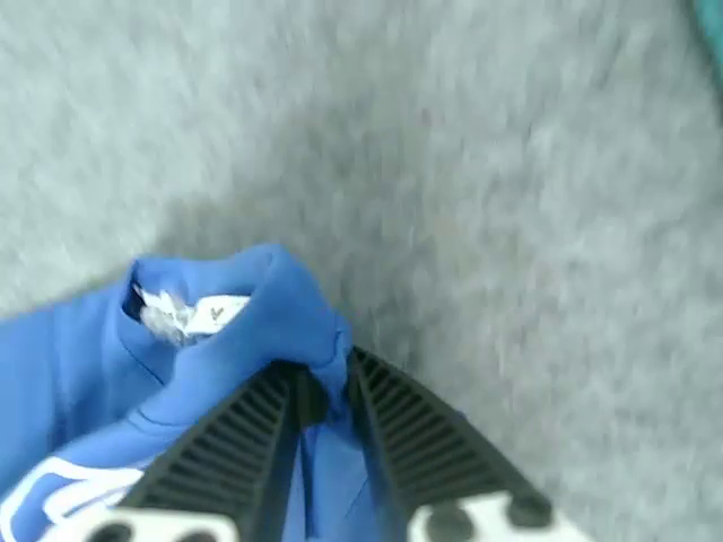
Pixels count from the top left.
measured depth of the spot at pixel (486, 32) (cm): 18.0
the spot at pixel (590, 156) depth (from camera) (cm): 18.6
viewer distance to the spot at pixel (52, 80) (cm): 19.0
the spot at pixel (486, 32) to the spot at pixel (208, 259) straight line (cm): 13.0
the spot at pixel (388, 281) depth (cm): 19.6
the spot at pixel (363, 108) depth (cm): 18.6
